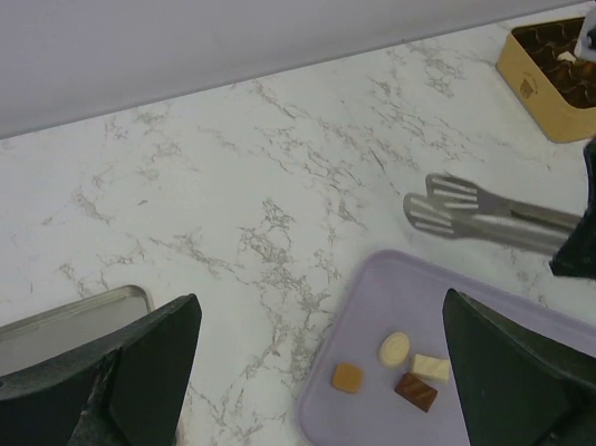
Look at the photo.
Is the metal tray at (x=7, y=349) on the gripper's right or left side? Left for the metal tray at (x=7, y=349).
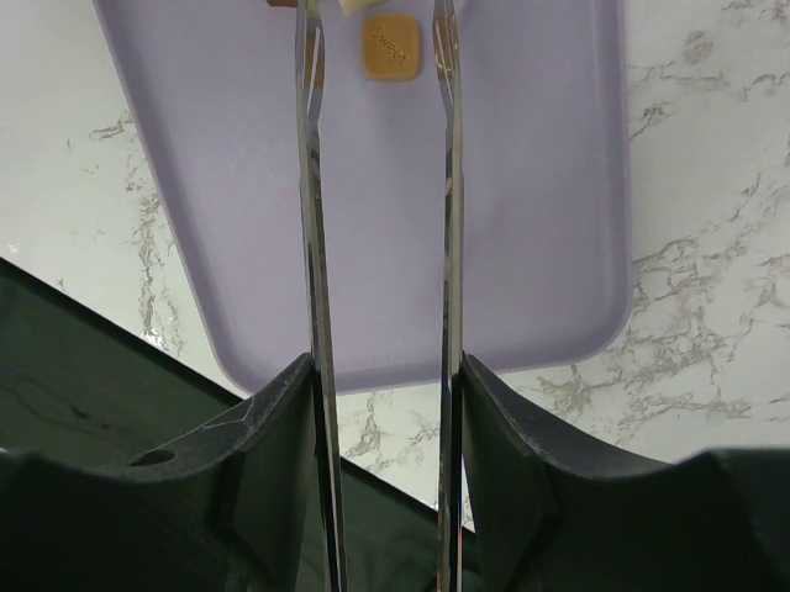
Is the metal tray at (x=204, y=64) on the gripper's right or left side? Left for the metal tray at (x=204, y=64).
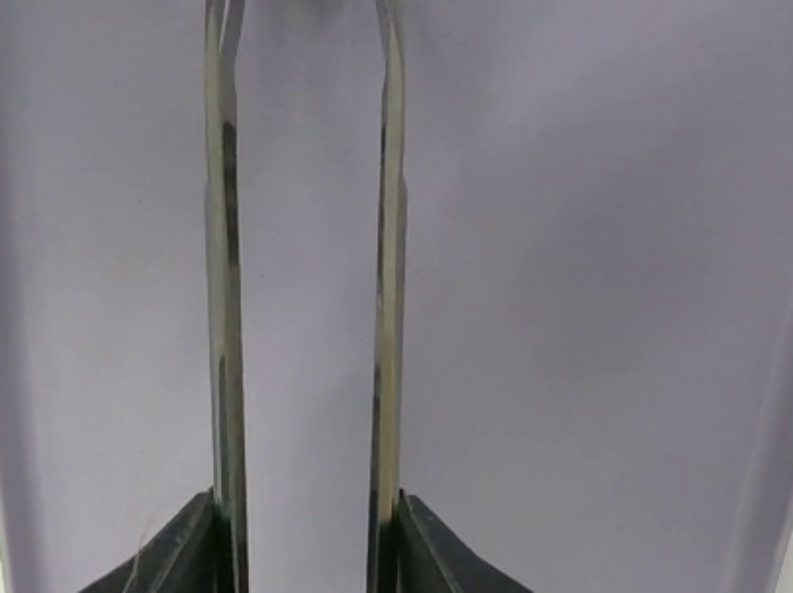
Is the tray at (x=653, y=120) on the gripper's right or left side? Right for the tray at (x=653, y=120).
